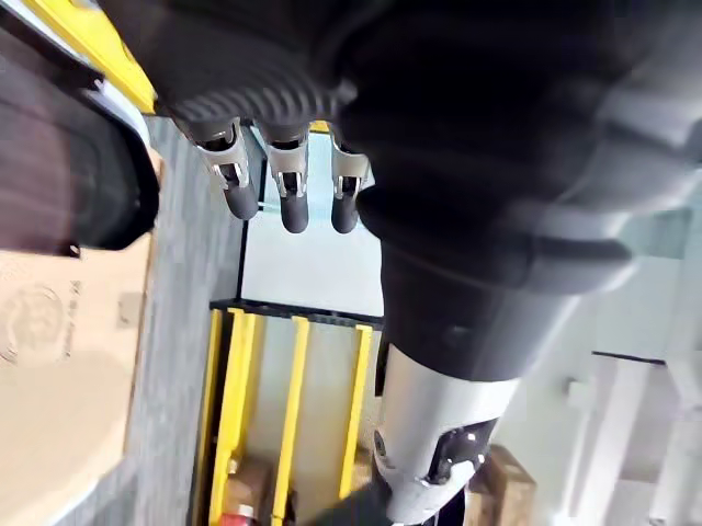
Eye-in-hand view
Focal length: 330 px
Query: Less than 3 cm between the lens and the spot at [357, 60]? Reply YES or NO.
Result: NO
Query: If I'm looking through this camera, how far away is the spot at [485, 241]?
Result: 6.4 cm
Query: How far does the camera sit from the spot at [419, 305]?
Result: 7.6 cm
